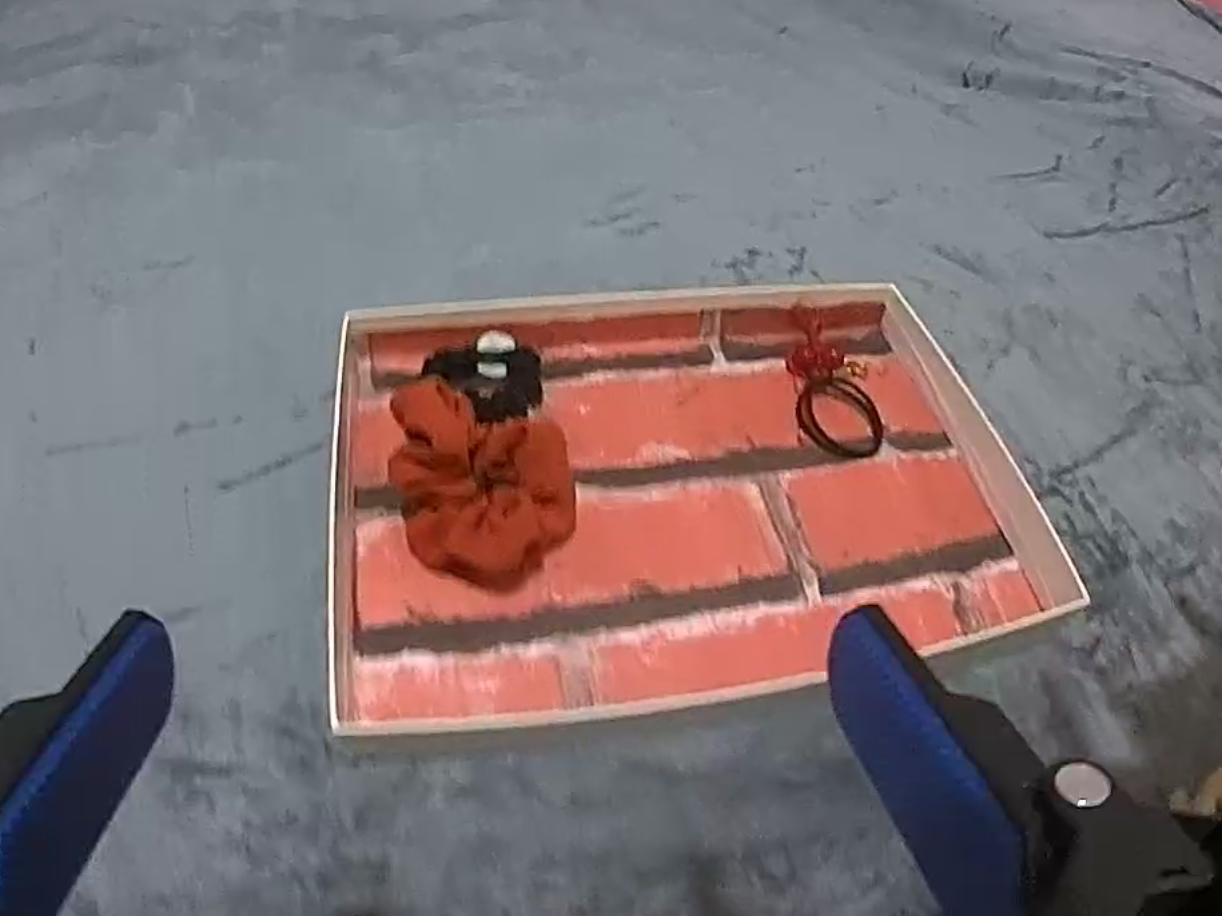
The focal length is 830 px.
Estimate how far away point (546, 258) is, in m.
0.534
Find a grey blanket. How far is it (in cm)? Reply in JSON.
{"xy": [23, 397], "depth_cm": 43.8}
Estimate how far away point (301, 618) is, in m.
0.339
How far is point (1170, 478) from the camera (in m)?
0.378
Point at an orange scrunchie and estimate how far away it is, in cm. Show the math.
Location: (490, 494)
Opposite edges: (392, 456), (573, 527)
Size in the image = √((573 − 392)² + (527 − 456)²) = 194 px
Real size ≈ 8.6 cm
Distance = focal length × real size ÷ size in the image = 830 × 8.6 ÷ 194 = 36.8 cm
